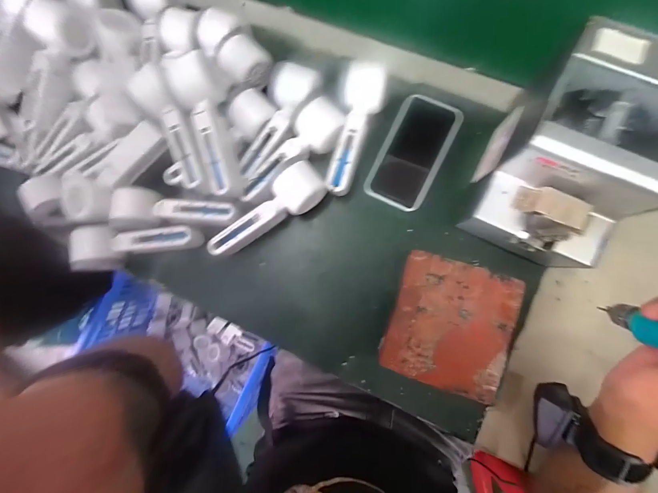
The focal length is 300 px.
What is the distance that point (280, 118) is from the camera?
39.2cm

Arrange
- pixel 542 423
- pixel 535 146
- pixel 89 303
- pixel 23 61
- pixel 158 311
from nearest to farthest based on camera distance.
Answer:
pixel 535 146 < pixel 542 423 < pixel 23 61 < pixel 89 303 < pixel 158 311

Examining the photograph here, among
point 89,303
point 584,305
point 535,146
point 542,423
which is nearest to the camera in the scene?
point 535,146

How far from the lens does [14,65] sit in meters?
0.414

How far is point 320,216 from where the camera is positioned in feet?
1.413

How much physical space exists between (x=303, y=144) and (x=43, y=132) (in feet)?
1.206

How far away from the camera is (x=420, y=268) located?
0.355 meters

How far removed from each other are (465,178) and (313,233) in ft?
0.709

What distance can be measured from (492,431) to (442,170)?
32.8 cm

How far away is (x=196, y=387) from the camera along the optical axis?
3.143ft

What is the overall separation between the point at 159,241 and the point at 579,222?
0.468m

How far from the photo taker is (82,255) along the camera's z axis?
398 millimetres

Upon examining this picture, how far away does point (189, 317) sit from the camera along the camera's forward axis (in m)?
0.969

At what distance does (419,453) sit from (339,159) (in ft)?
1.521

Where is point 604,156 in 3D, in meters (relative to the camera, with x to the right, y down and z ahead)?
(0.223, -0.073, 0.244)

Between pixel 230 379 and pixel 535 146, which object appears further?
pixel 230 379

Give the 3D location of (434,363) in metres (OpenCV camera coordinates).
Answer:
(0.121, 0.134, 0.344)

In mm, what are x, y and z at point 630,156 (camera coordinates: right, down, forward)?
(241, -72, 240)

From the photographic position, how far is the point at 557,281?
37.3 centimetres

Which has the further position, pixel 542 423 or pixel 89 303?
pixel 89 303

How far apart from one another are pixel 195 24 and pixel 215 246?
302mm

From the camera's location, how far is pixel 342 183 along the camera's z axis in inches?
14.91

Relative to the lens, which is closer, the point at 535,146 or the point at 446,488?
the point at 535,146
